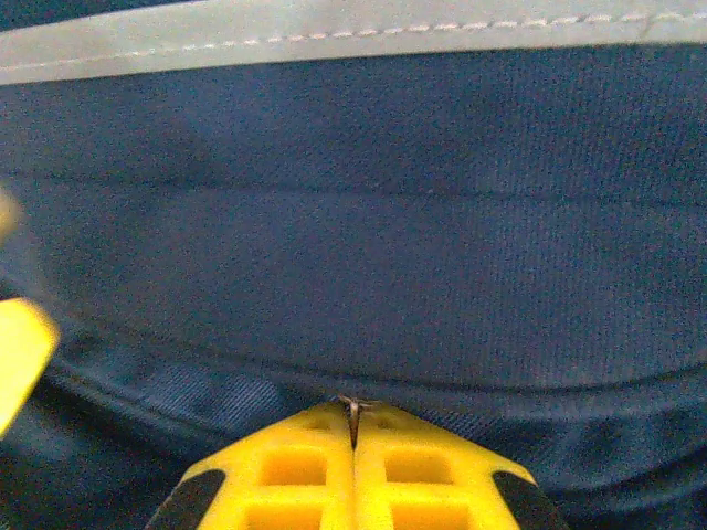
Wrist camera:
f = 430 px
(1) farther from camera: the point at (20, 287) or the point at (213, 466)?
Solution: The point at (20, 287)
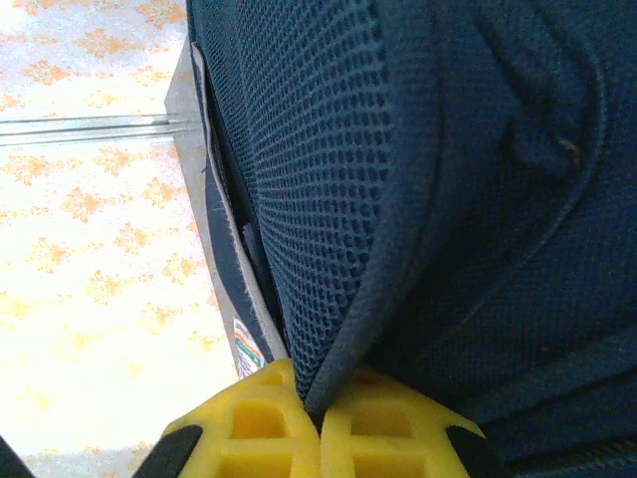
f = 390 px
(2) farther from camera: the point at (440, 312) or the point at (97, 445)?
Solution: The point at (97, 445)
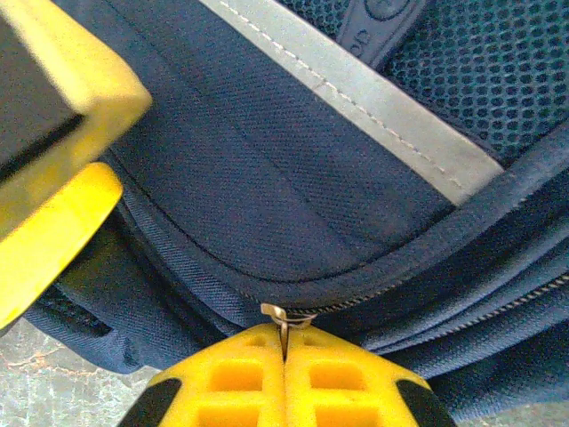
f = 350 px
(3) farther from camera: the point at (273, 221) or the point at (45, 140)?
Solution: The point at (273, 221)
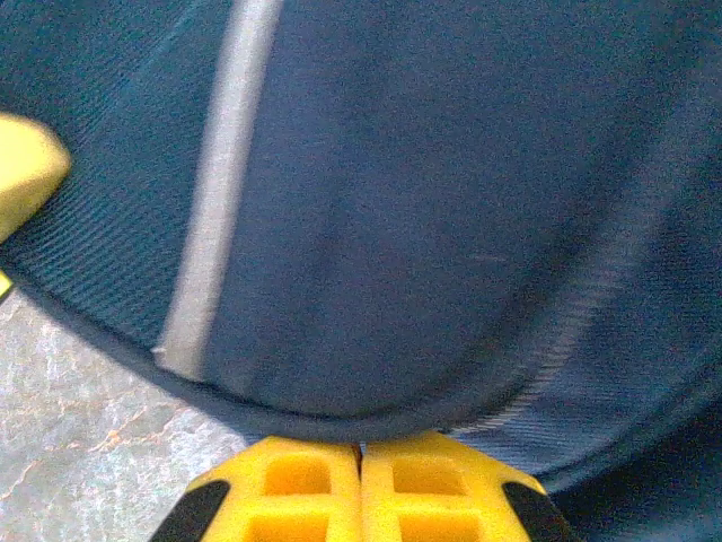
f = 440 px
(4) farther from camera: the point at (327, 483) or the point at (88, 395)?
Solution: The point at (88, 395)
